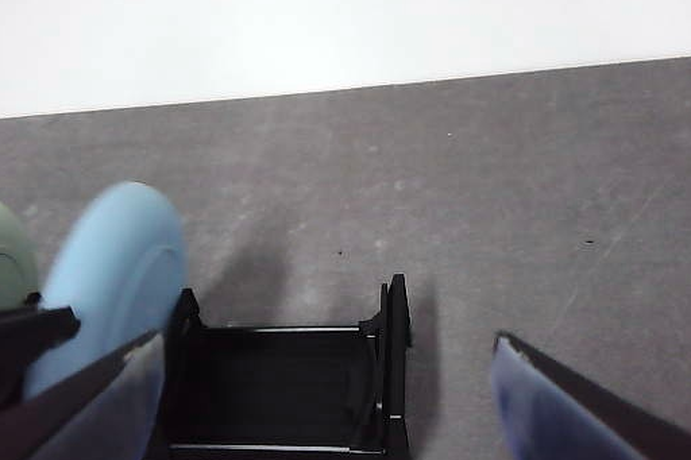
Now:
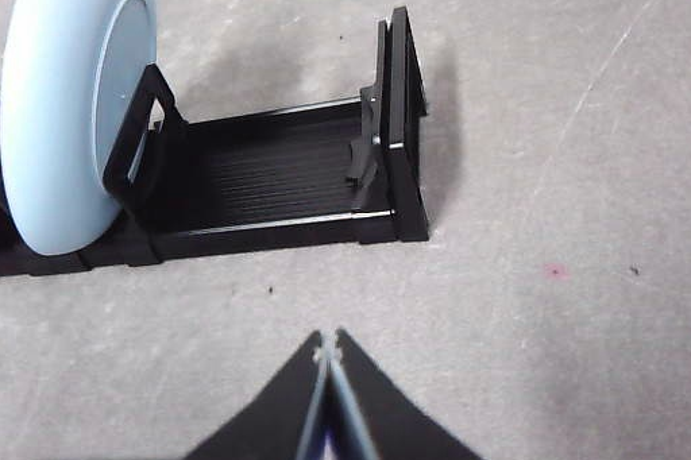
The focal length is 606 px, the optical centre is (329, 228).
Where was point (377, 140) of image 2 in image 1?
[379, 406]
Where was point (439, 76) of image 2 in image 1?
[422, 308]
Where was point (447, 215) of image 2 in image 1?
[427, 452]
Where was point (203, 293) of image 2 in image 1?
out of view
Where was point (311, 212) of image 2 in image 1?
[312, 439]
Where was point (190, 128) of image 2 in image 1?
[209, 333]
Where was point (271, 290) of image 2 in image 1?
out of view
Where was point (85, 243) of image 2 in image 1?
hidden
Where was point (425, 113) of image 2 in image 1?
[410, 345]
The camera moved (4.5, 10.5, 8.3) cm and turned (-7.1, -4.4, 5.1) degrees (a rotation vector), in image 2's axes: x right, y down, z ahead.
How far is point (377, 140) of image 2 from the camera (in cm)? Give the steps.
Same point in image 1: (379, 406)
Lens distortion: small
Corrected for the turn = (379, 406) rotated by (7.1, 4.4, -5.1) degrees = (436, 321)
Shift in y = 321 − 140 = 181 px
Pixels from centre = 321 − 228 = 93 px
Depth = (focal length × move down − pixels from centre × move ahead) / shift = (606 × 10.5 − 93 × 8.3) / 181 = (6363 − 771.9) / 181 = 5591.1 / 181 = 30.9 cm
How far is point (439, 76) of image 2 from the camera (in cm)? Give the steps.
Same point in image 1: (422, 308)
Lens distortion: small
Corrected for the turn = (422, 308) rotated by (7.1, 4.4, -5.1) degrees = (473, 222)
Shift in y = 222 − 76 = 146 px
Pixels from centre = 222 − 228 = -6 px
Depth = (focal length × move down − pixels from centre × move ahead) / shift = (606 × 10.5 − (-6) × 8.3) / 146 = (6363 − (-49.8)) / 146 = 6412.8 / 146 = 43.9 cm
